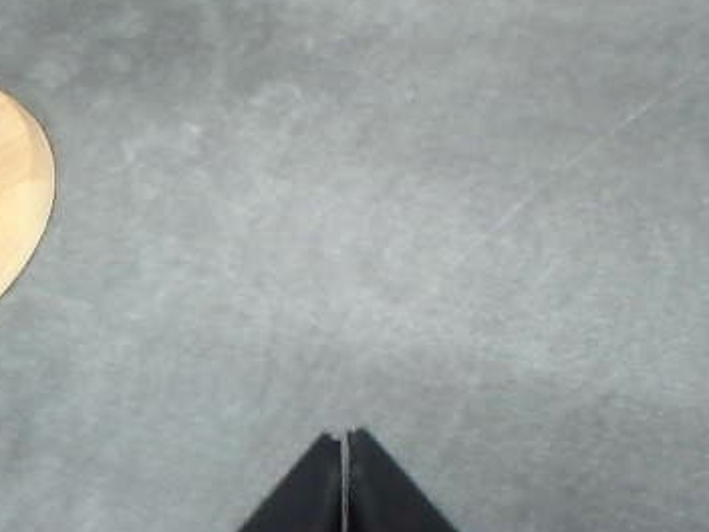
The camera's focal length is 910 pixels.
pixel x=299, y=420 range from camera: 28.4 centimeters
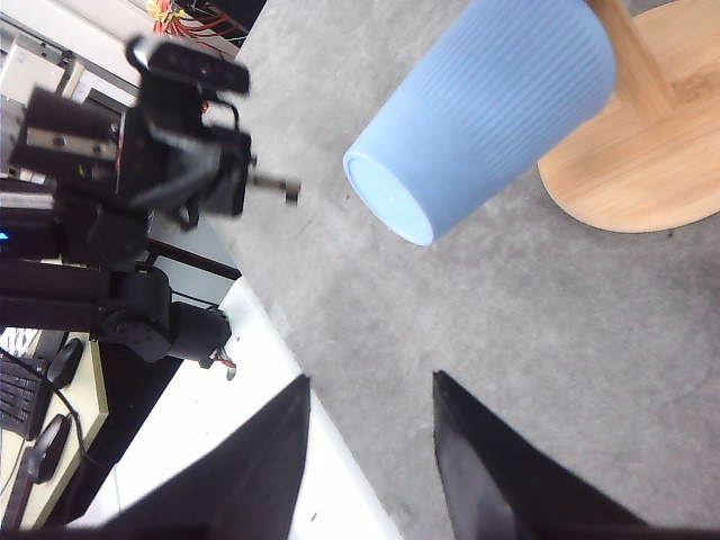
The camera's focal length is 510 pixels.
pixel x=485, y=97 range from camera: 20.0 centimeters
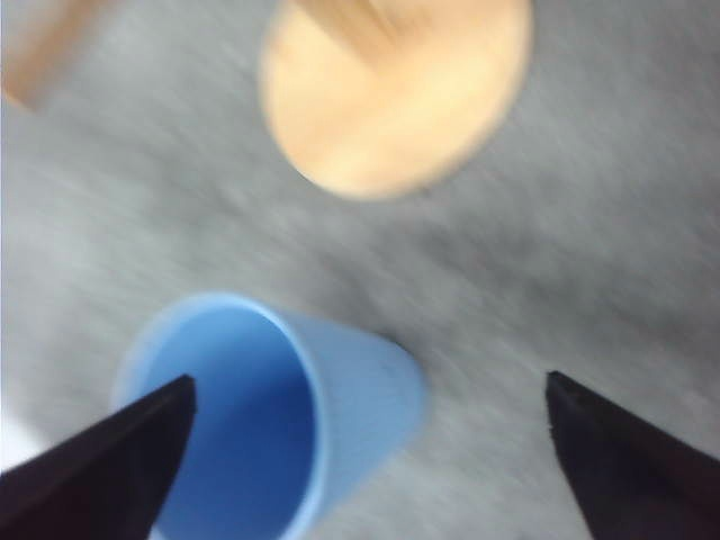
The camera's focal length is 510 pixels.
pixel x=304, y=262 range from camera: 27.4 centimeters
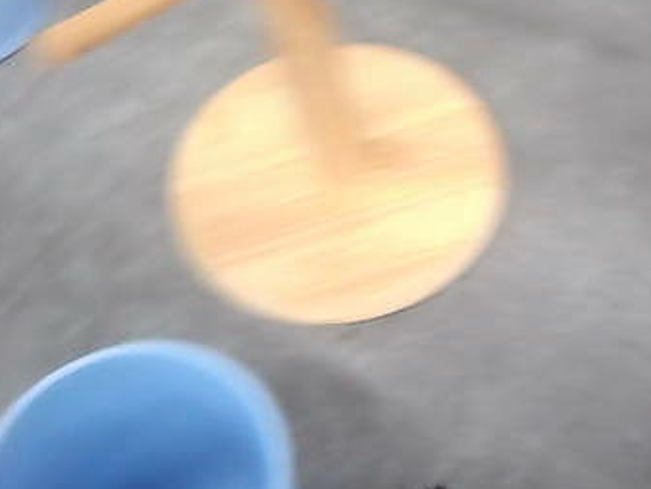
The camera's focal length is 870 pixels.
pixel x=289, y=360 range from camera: 35.9 centimeters
